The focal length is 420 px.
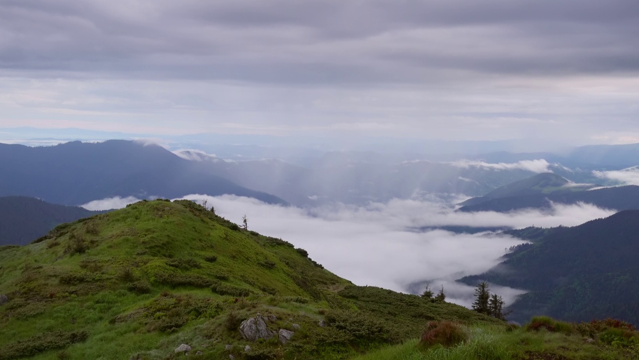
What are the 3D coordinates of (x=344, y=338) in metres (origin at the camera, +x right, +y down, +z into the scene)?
(1.08, 6.74, 17.88)

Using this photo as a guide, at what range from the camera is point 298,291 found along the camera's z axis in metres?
36.6

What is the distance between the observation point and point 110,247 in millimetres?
31916

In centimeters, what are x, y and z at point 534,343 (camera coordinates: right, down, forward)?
(585, 444, 1123)

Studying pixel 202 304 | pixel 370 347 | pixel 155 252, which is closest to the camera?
pixel 370 347

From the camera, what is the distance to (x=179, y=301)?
885 inches

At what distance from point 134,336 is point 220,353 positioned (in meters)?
5.53

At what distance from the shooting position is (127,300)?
24411 millimetres

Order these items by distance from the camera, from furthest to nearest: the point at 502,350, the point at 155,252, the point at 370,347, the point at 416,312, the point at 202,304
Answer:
1. the point at 416,312
2. the point at 155,252
3. the point at 202,304
4. the point at 370,347
5. the point at 502,350

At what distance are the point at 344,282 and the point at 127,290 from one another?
3573cm

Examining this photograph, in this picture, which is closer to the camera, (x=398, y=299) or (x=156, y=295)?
(x=156, y=295)

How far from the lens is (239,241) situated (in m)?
41.8

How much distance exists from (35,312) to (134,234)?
10674mm

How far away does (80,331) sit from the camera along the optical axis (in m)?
21.3

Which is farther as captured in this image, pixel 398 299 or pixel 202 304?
pixel 398 299

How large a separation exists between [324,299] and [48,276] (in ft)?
70.2

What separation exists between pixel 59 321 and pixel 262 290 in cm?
1311

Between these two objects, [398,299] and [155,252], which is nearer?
[155,252]

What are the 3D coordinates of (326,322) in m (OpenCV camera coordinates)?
(0.32, 6.57, 19.46)

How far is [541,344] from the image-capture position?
11042mm

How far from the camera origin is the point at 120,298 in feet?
80.9

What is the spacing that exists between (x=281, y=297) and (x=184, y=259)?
10.8 m

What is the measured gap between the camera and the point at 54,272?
27.8 m
